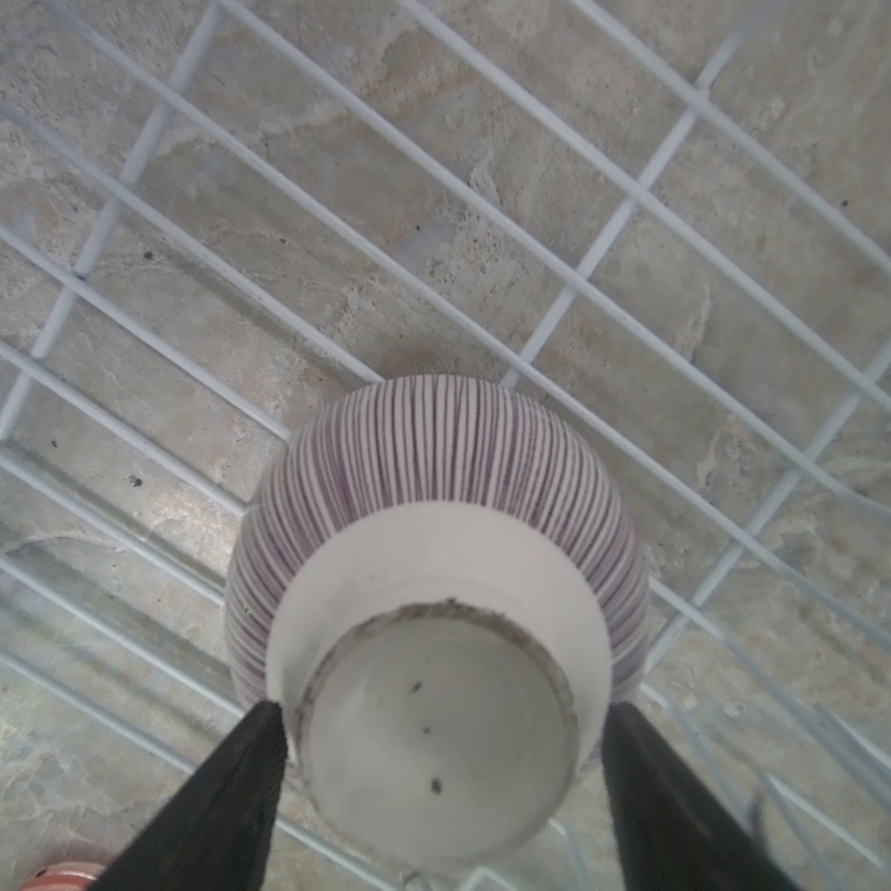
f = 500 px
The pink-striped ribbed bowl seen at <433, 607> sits 0.027 metres from the gripper's fingertips.
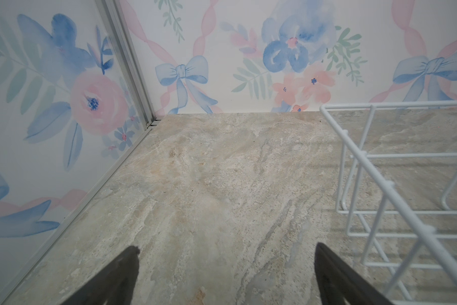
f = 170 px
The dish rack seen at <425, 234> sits 0.091 metres from the gripper's fingertips.
